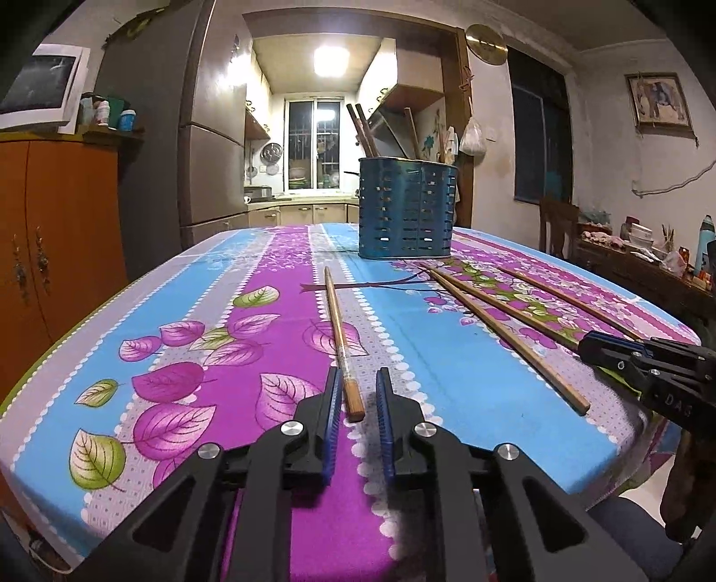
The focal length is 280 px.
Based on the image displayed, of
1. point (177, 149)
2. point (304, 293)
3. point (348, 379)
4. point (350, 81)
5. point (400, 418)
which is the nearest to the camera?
point (400, 418)

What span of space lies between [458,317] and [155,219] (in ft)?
3.149

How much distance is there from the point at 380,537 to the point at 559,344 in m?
0.182

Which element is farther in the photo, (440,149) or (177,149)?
(440,149)

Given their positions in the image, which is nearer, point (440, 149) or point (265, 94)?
point (440, 149)

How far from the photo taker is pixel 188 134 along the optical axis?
0.632 meters

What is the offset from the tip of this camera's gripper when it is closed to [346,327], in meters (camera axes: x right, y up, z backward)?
(-0.007, 0.019, -0.061)

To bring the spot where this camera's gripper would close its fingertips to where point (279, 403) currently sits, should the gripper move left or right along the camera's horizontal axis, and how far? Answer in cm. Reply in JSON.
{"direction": "left", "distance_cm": 3.6}

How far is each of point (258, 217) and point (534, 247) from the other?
2013mm

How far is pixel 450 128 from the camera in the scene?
1448mm

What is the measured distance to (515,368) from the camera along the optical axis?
0.143 metres

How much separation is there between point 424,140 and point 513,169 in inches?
34.26

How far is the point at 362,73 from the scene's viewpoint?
2267mm

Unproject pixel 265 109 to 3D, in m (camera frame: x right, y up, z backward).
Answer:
(-1.042, 2.228, -2.433)

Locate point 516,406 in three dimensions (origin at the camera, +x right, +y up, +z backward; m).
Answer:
(0.080, -0.051, -0.114)

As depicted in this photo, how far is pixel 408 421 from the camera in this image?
8.2cm

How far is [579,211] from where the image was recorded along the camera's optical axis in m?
1.522

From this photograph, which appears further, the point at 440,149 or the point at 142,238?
the point at 440,149

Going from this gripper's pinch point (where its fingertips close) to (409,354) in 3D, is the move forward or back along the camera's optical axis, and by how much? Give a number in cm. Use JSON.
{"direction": "forward", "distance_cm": 3.0}

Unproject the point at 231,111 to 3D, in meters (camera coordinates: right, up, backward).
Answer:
(-0.545, 0.842, -0.890)

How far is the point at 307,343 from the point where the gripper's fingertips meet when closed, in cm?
5.2

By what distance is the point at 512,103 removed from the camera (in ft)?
4.220

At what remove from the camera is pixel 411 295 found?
0.252 m

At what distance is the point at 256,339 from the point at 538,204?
2144 millimetres

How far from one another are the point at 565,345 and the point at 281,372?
0.652 ft

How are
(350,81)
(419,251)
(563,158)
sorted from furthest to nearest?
(350,81)
(563,158)
(419,251)

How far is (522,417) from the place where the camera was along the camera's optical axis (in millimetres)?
106
